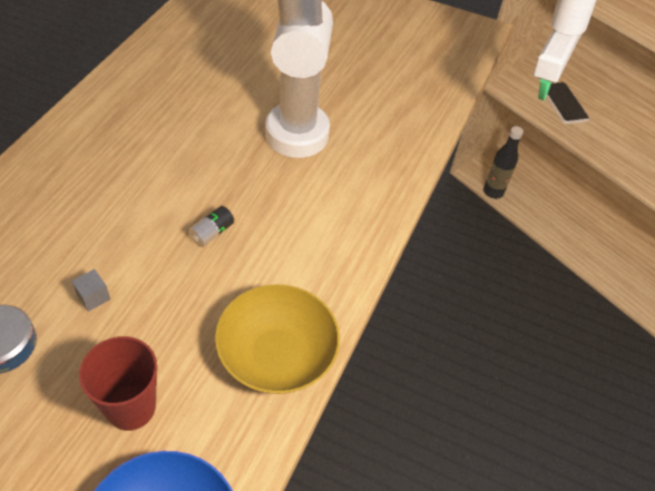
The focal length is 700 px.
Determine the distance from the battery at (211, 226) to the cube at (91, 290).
18.6 cm
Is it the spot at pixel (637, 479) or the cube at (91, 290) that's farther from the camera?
the spot at pixel (637, 479)
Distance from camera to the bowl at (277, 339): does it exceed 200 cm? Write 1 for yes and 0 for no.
0
